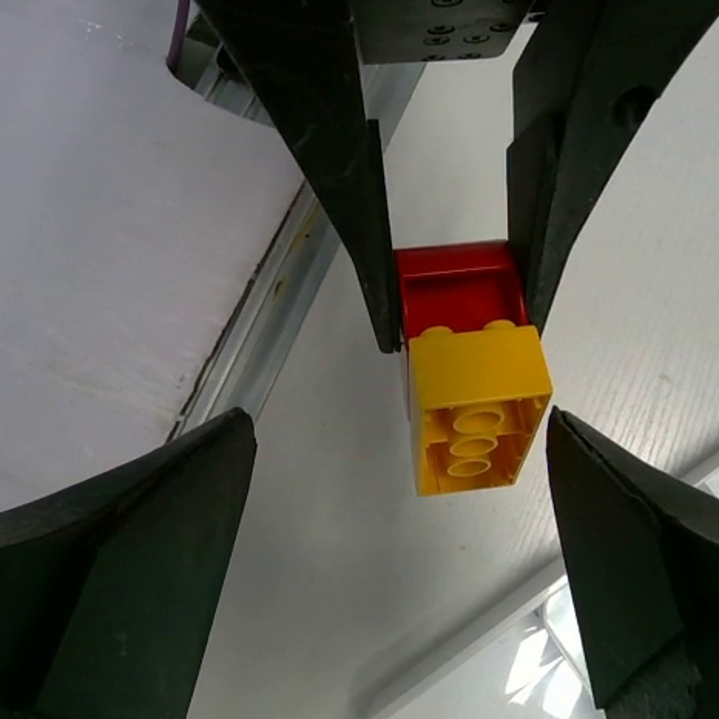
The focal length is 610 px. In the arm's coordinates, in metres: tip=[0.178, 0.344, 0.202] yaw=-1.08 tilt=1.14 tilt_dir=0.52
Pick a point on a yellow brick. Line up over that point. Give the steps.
Yellow brick: at (479, 401)
Where the gripper would land: (400, 427)
Error right in the image ≈ 0.019 m
Error up in the image ≈ 0.004 m
Image right, in the arm's axes = (cos(yaw), sin(yaw)) = (cos(-1.08), sin(-1.08)) = (0.471, -0.882)
Image up, in the arm's axes = (-sin(yaw), cos(yaw)) = (0.882, 0.471)
Move = error right × image right + error up × image up = 0.019 × (0.471, -0.882) + 0.004 × (0.882, 0.471) = (0.012, -0.015) m
Goal = tip + move = (0.178, 0.344) + (0.012, -0.015) = (0.190, 0.329) m
Length of the move = √(0.012² + (-0.015)²) = 0.019 m
Lined up before the move (within 0.02 m)? 0.019 < 0.02, so yes
